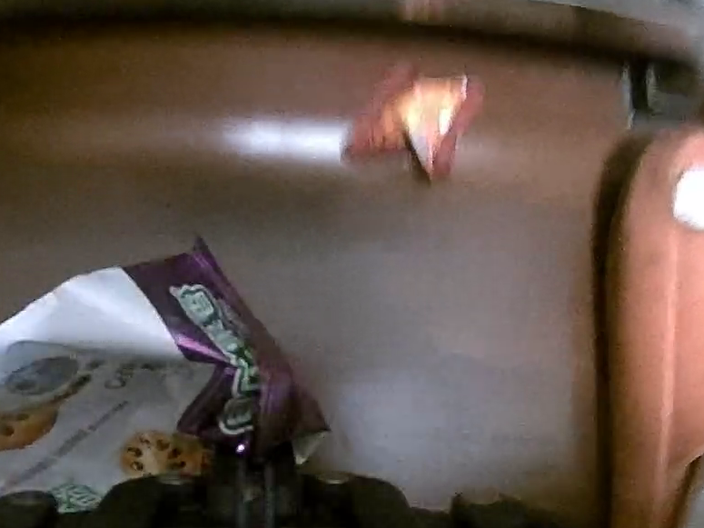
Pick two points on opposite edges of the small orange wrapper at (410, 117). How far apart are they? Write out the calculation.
True span ≈ 5.3 cm
Endpoints: (368, 106), (465, 133)
Apparent span = √((465 − 368)² + (133 − 106)²) = 101 px
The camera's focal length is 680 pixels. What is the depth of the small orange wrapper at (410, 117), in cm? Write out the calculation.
Depth = focal length × true span ÷ apparent span = 680 × 5.3 ÷ 101 = 35.7 cm
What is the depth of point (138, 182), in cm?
33.7
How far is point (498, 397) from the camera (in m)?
0.31
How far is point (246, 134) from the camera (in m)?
0.34
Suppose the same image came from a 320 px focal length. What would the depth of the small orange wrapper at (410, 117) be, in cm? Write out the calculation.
Depth = focal length × true span ÷ apparent span = 320 × 5.3 ÷ 101 = 16.8 cm
